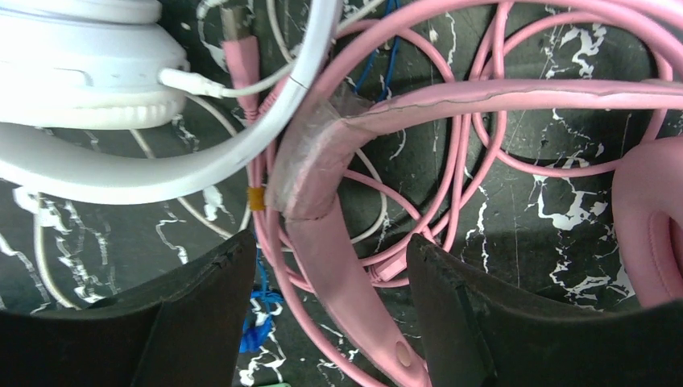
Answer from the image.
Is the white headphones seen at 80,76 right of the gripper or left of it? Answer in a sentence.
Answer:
With respect to the fingers, the white headphones seen at 80,76 are located on the left.
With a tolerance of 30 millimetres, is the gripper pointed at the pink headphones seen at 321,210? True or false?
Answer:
True
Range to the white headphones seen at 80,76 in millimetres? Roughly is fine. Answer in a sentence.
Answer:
The range from the camera to the white headphones seen at 80,76 is 106 millimetres.
